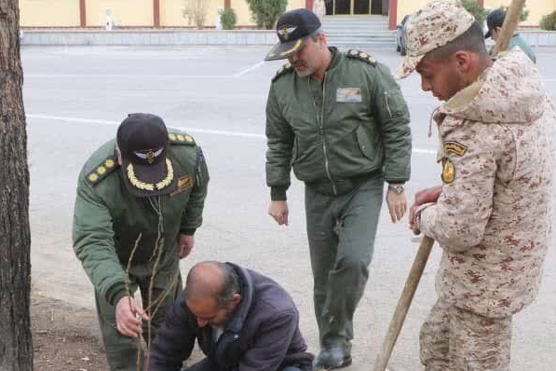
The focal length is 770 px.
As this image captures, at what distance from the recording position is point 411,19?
2665 mm

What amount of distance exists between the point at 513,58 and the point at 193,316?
1.62 m

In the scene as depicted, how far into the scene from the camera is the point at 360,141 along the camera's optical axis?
13.4 ft

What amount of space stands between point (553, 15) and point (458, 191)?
3151 cm

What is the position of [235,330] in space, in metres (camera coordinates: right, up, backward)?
(-0.17, -0.58, -3.07)

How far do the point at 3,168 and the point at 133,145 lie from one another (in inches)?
27.9

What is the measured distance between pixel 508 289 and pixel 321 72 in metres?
1.77

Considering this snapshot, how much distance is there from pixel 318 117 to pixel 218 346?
1461 millimetres

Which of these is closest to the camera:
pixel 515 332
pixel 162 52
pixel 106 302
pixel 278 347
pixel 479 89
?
pixel 479 89

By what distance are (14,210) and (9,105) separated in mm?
499

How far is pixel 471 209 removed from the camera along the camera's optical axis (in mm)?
2556

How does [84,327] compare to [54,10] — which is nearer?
[84,327]

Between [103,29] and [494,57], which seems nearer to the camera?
[494,57]

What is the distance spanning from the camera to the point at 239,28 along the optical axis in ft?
121

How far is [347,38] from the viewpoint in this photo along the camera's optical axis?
33.7 meters

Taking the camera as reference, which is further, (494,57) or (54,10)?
(54,10)

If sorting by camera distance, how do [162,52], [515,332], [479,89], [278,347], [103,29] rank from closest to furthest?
[479,89]
[278,347]
[515,332]
[162,52]
[103,29]

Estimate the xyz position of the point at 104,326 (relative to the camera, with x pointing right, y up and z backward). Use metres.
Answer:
(-0.85, -0.69, -3.77)

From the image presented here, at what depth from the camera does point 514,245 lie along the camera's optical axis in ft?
8.71

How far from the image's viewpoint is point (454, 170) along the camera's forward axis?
2577mm

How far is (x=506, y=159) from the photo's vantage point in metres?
2.52

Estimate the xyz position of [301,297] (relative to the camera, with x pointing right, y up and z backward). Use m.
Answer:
(0.16, -0.77, -5.28)

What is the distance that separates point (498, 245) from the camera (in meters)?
2.66
